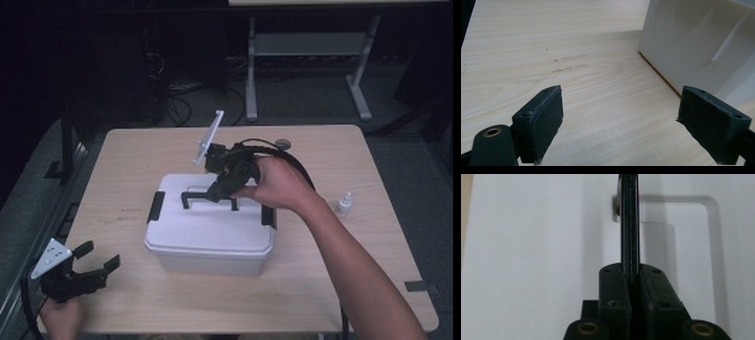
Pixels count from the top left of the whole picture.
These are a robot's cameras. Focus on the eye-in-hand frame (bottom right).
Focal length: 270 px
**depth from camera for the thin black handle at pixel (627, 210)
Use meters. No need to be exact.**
approx. 0.11 m

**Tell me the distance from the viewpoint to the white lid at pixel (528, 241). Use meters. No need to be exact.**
approx. 0.17 m

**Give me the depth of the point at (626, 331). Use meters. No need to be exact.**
approx. 0.08 m

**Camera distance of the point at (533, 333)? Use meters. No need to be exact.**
approx. 0.16 m

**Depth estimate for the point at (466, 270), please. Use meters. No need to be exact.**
approx. 0.16 m

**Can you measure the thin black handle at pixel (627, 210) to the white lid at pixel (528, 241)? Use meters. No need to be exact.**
approx. 0.08 m

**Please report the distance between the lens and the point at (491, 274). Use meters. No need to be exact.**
approx. 0.16 m

